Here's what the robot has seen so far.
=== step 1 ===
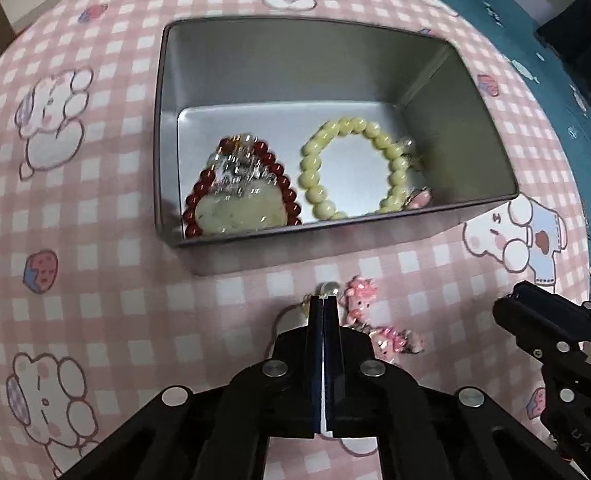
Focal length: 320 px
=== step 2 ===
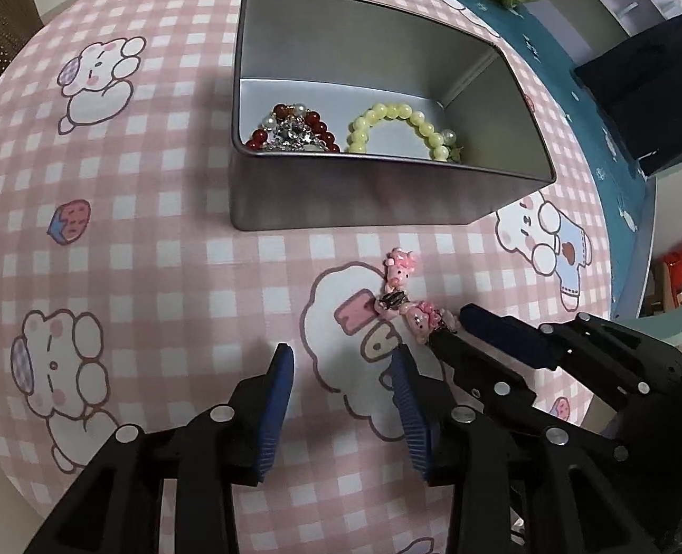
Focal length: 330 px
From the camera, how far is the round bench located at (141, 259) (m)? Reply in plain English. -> Depth: 0.13 m.
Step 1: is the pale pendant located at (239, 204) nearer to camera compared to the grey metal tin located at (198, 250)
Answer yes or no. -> no
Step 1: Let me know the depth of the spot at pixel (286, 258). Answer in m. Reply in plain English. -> I'd estimate 0.14 m.
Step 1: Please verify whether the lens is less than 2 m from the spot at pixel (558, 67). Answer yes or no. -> yes
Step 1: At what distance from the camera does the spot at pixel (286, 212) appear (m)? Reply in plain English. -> The depth is 0.15 m.
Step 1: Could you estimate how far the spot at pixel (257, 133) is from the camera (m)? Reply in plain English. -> The depth is 0.17 m.
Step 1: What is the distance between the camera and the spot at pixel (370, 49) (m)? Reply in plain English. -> About 0.14 m.
